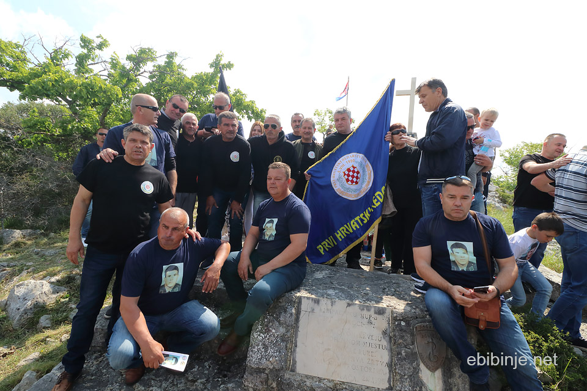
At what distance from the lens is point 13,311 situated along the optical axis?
4.27 m

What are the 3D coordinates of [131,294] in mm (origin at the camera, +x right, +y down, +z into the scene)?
(-1436, 882, 2568)

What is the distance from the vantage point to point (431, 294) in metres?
2.62

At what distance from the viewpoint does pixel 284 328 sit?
2814mm

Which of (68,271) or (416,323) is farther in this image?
(68,271)

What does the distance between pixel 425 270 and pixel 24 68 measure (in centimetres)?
1353

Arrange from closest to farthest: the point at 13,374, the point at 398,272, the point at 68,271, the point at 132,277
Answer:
the point at 132,277 < the point at 13,374 < the point at 398,272 < the point at 68,271

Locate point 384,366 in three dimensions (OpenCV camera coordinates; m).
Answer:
(0.80, 1.52, 2.56)

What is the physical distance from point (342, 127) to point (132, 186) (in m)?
3.10

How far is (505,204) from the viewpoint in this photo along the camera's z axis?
15.0 meters

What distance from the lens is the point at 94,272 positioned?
2.89 meters

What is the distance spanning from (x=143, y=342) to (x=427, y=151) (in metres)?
3.59

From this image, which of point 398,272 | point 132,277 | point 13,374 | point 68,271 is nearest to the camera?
point 132,277

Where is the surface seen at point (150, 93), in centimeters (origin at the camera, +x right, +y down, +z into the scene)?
(-691, -494, 1394)

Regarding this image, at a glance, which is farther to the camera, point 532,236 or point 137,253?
point 532,236

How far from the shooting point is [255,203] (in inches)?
187

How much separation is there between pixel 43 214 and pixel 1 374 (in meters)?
8.06

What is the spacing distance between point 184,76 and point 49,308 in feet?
43.2

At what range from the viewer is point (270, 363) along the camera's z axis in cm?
269

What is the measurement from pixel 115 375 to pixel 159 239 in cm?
152

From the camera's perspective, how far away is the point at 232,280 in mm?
3299

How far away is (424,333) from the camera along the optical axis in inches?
104
